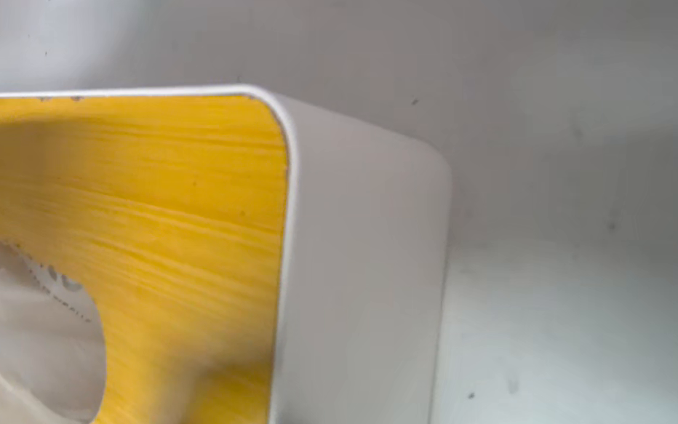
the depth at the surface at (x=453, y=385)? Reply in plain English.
From the lens, the surface at (x=453, y=385) is about 6.7 inches away.
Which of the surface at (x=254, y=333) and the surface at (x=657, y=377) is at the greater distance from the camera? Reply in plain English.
Comparing the surface at (x=657, y=377) and the surface at (x=254, y=333), the more distant object is the surface at (x=657, y=377).
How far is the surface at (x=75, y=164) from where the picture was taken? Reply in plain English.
The range from the camera to the surface at (x=75, y=164) is 4.5 inches.
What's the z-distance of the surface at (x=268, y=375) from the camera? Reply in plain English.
The estimated depth of the surface at (x=268, y=375) from the camera is 3.4 inches.
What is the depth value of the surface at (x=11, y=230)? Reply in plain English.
The z-distance from the camera to the surface at (x=11, y=230) is 5.2 inches.
